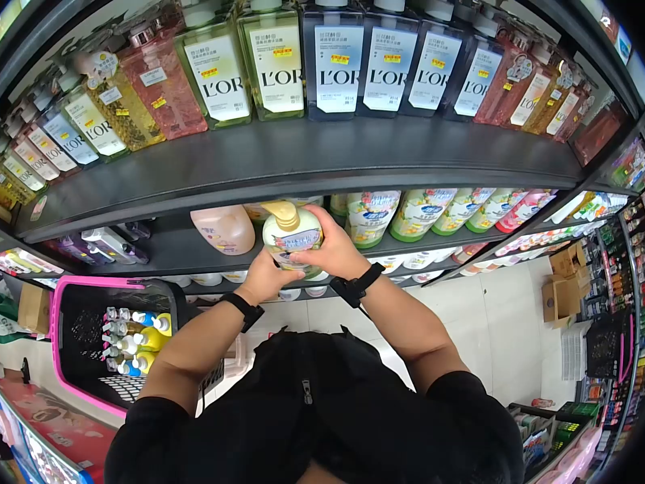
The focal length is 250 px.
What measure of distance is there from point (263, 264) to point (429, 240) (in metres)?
0.439

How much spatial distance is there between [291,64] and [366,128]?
0.154 meters

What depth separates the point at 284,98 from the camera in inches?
11.43

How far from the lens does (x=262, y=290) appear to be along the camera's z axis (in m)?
0.444

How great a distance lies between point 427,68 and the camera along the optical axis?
0.253 meters

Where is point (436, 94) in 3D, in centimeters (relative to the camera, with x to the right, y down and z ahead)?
(17.6, -21.9, 29.7)

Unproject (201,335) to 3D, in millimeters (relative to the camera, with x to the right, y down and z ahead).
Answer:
(-193, 152, 348)

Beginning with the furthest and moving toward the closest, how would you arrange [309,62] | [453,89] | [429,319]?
[429,319]
[453,89]
[309,62]

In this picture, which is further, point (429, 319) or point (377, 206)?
point (377, 206)

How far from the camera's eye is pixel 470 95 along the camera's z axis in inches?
11.33

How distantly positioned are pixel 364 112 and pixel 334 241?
208mm

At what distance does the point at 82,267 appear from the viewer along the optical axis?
0.526 m

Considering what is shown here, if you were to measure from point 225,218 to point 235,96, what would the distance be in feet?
0.847

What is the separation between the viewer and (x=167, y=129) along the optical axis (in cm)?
30.2

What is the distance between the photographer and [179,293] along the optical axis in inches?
19.46

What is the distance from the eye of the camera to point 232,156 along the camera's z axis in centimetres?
33.4

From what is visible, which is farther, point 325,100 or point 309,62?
point 325,100

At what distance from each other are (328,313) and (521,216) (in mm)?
1077

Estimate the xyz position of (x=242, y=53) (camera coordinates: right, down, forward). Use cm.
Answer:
(-8.8, -21.9, 21.6)

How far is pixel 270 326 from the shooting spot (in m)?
1.283

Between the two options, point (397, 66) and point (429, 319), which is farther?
point (429, 319)

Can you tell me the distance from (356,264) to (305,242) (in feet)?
0.322

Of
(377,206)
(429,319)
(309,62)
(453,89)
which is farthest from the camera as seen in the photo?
(377,206)
